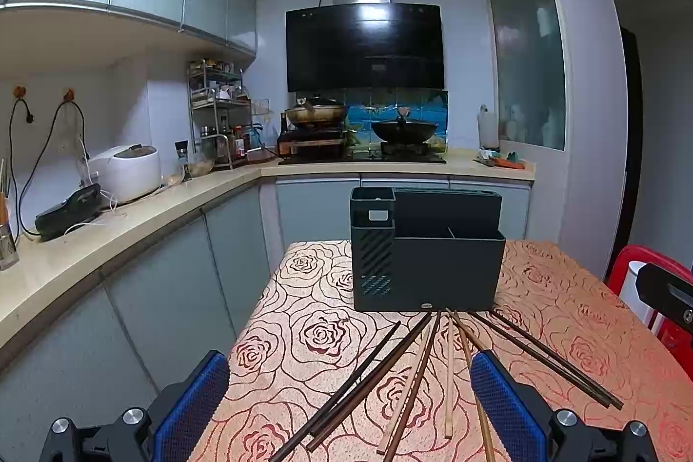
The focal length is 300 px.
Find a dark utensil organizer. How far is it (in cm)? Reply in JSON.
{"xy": [425, 250], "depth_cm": 37.6}
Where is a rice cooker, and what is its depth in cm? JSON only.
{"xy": [127, 172], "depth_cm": 78.6}
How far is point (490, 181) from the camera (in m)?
1.112
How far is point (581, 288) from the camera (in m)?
0.441
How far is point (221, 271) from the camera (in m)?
0.965
